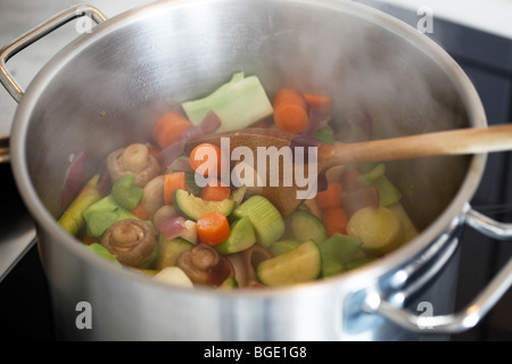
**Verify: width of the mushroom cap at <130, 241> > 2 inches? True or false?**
False.

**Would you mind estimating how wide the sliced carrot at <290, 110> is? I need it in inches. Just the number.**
0.8

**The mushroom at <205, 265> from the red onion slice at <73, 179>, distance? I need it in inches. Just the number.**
3.9

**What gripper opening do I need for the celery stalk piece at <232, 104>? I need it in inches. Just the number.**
1.2

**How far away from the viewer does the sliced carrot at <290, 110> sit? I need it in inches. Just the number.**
23.2

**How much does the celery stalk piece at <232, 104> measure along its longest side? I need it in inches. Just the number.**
1.9

